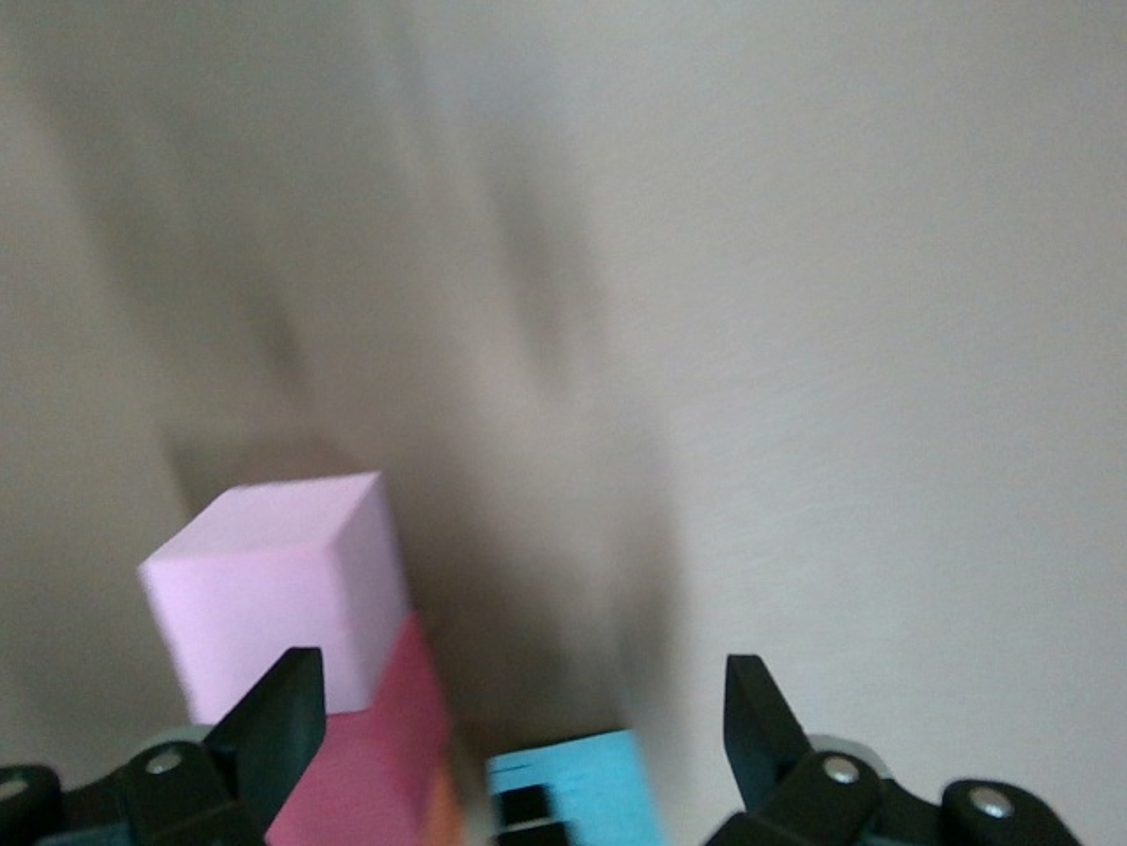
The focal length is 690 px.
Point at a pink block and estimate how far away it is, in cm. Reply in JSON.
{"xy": [284, 564], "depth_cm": 21.2}
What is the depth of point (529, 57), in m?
0.220
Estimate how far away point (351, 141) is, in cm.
22.7
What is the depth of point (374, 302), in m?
0.243
